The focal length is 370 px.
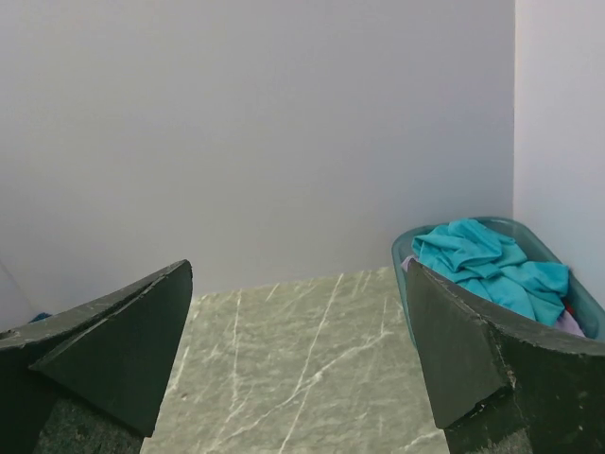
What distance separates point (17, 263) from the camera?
0.90 m

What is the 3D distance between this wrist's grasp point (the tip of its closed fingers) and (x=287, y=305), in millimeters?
647

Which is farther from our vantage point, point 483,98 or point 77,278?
point 77,278

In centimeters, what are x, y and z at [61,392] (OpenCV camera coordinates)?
(-4.9, 3.3, 7.3)

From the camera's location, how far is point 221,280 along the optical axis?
870mm

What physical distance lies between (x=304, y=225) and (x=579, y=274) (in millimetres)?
480

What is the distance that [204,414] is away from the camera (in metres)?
0.59

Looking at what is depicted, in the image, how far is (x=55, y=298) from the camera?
0.95 m

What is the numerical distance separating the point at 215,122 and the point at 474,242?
513mm

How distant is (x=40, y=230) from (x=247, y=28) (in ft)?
2.17

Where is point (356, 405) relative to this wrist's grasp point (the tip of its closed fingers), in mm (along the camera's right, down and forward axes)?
(74, 244, 391)

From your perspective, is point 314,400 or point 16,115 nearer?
point 314,400

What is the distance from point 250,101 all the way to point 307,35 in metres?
0.15

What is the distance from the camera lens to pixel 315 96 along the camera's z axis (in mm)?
658

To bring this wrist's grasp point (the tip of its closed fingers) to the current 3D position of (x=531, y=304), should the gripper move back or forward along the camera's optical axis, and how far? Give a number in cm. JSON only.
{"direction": "forward", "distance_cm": 37.3}

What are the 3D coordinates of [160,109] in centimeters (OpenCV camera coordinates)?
(-27.9, -21.6, 68.7)

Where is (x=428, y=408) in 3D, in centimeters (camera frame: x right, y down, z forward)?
(16.4, 25.3, 51.0)

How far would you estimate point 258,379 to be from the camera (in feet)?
2.05

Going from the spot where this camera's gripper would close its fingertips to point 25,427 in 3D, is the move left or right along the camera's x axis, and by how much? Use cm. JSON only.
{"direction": "left", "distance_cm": 4.6}

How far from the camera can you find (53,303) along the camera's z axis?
0.95 meters

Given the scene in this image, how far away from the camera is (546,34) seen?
50.6 cm

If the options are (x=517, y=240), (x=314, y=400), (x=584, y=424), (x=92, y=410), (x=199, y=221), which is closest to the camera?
(x=584, y=424)

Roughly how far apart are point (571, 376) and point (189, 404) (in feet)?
2.19

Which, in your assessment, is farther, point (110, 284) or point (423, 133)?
point (110, 284)

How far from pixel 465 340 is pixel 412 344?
562mm

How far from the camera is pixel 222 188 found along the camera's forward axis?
29.82 inches

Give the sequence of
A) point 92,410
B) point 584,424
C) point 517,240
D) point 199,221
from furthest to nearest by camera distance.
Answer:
point 199,221 → point 517,240 → point 92,410 → point 584,424
